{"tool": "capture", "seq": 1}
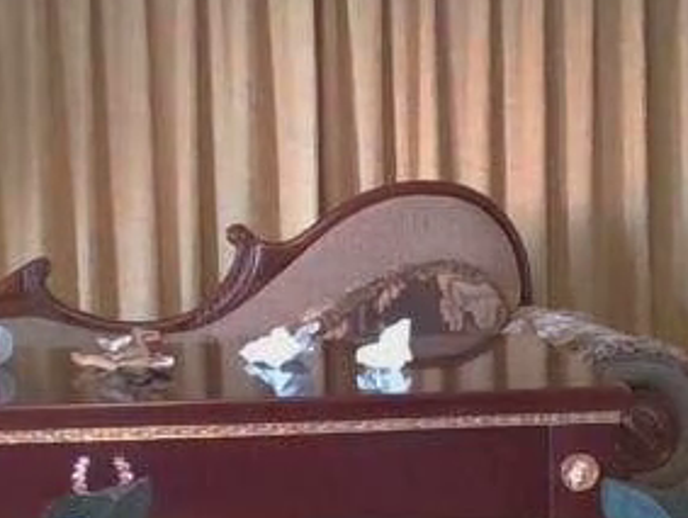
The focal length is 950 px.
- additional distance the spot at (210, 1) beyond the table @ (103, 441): 6.9 feet
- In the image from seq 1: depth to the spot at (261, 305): 8.7 feet
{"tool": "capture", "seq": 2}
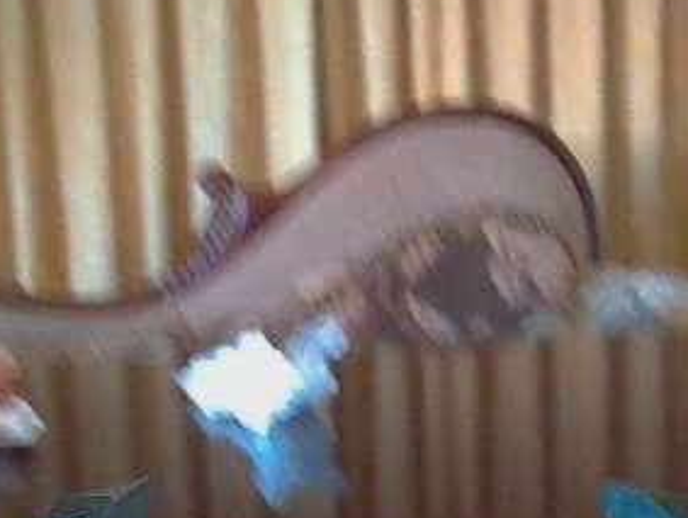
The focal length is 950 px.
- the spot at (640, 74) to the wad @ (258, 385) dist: 7.4 feet
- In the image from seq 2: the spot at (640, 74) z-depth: 8.5 feet
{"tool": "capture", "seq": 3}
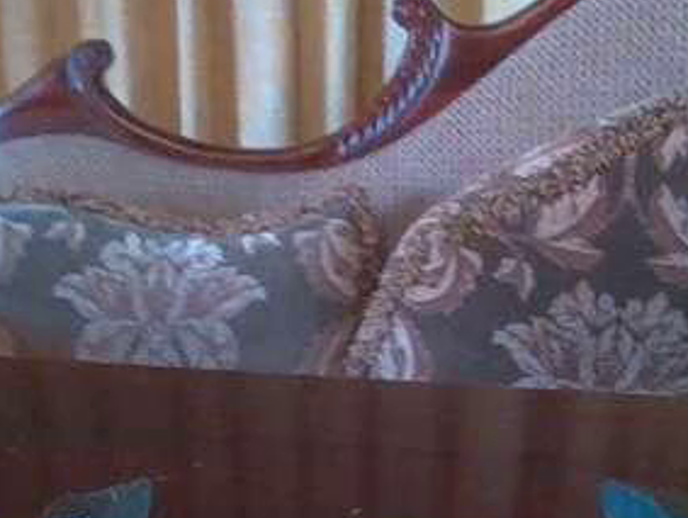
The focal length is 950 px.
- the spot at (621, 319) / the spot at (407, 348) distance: 1.0 feet
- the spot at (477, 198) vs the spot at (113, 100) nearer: the spot at (477, 198)
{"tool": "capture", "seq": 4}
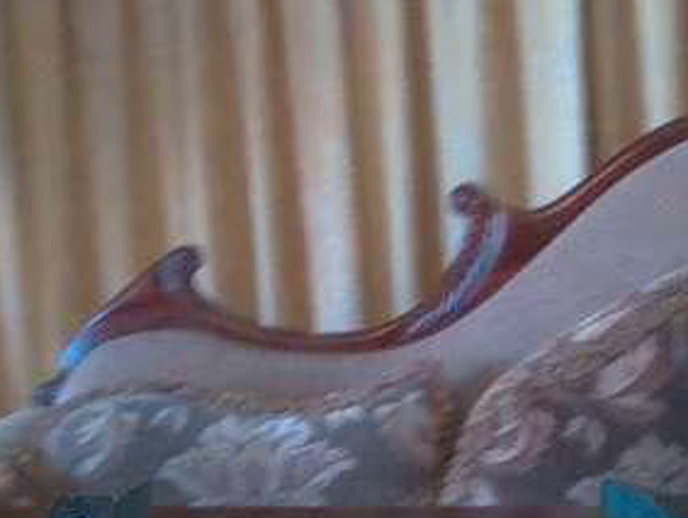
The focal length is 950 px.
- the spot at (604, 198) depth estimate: 5.6 feet
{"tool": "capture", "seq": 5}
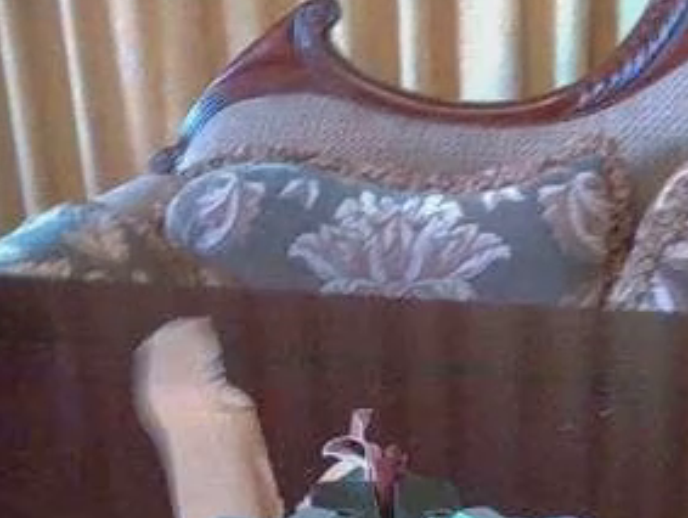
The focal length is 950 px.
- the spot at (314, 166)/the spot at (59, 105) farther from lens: the spot at (59, 105)
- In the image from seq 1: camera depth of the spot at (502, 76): 10.7 feet
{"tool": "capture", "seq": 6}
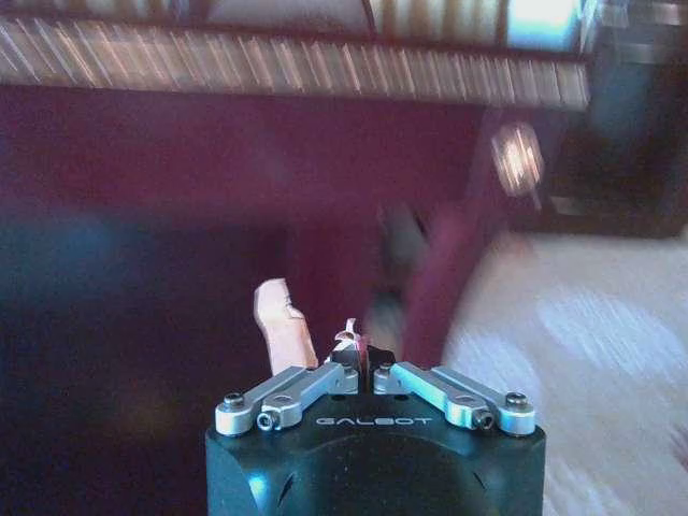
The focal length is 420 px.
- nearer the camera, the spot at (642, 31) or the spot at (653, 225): the spot at (642, 31)
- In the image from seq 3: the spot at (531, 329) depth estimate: 4.3 feet
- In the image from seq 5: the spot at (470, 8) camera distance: 6.8 feet
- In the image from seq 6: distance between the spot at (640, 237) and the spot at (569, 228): 1.1 feet
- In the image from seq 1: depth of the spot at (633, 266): 10.8 feet
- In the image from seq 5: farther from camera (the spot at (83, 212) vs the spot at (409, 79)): the spot at (409, 79)
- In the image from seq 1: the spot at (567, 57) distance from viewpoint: 10.7 feet
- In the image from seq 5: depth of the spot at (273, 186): 4.8 feet
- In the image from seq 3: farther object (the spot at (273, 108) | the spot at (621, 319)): the spot at (273, 108)
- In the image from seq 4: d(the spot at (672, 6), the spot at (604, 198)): 2.4 feet
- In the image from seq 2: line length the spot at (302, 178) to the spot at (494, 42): 2.8 feet
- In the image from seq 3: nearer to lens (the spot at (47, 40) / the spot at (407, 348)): the spot at (407, 348)
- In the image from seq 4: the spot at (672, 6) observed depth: 7.1 feet
